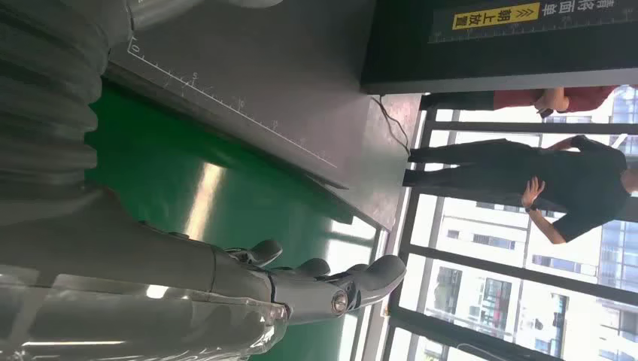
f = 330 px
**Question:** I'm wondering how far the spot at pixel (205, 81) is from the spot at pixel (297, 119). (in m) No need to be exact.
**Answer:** I get 0.12m.

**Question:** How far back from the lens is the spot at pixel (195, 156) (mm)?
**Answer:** It's 371mm away.

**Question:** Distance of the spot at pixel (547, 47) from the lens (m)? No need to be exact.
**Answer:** The depth is 0.36m.

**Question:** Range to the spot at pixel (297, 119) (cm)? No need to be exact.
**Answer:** Maybe 37cm.

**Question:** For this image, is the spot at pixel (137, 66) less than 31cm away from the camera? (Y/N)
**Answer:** Y

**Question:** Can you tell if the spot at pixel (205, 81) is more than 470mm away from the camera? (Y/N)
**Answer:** N

